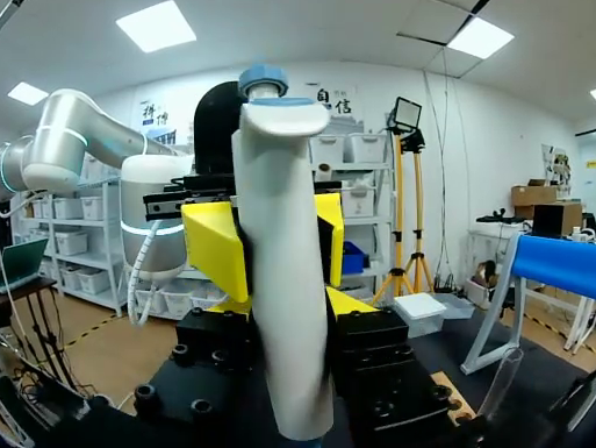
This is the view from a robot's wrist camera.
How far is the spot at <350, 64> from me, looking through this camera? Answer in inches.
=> about 87.9 in
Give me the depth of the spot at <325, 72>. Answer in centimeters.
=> about 224.1 cm
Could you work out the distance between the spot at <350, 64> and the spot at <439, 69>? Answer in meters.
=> about 1.143 m
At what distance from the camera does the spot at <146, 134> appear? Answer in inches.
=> about 89.5 in
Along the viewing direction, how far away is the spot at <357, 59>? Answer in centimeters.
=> about 218.8 cm
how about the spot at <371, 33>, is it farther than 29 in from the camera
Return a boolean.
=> true
